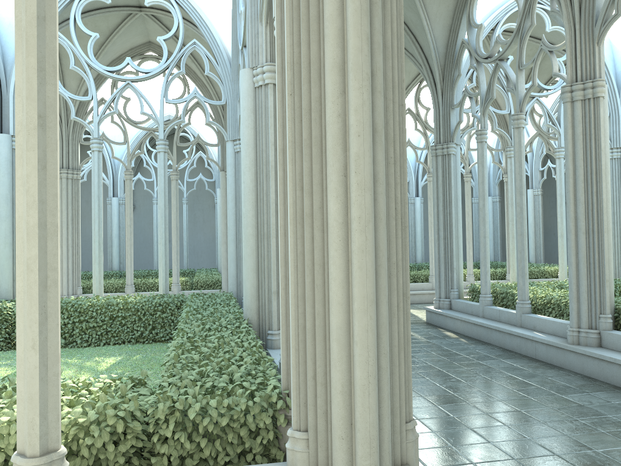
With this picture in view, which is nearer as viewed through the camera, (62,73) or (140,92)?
(140,92)

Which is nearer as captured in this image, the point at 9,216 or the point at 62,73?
the point at 9,216

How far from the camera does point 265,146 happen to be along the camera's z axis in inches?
261

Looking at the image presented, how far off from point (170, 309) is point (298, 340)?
7.65m

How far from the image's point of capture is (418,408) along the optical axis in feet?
19.5

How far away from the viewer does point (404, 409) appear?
303 cm

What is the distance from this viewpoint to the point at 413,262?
25838mm

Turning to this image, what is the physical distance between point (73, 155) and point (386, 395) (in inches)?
567

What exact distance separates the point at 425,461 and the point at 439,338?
19.7ft

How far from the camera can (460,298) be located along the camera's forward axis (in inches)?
479

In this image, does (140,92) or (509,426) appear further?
(140,92)

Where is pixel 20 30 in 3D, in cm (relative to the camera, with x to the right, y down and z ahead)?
(-148, -104, 275)

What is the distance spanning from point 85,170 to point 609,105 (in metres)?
19.7

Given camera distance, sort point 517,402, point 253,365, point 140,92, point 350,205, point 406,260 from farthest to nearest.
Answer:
point 140,92, point 517,402, point 253,365, point 406,260, point 350,205

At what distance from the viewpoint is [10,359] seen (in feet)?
28.5

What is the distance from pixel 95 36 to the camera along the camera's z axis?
1084 centimetres

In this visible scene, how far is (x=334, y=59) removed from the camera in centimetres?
288

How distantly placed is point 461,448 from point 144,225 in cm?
2495

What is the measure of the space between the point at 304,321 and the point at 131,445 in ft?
4.46

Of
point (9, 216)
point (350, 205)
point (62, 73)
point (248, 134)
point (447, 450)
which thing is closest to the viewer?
point (350, 205)

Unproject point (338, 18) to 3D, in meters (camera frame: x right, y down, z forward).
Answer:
(0.15, -1.15, 2.88)

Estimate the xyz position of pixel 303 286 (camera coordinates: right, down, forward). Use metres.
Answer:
(-0.04, 0.30, 2.98)

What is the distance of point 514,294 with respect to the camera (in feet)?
33.6
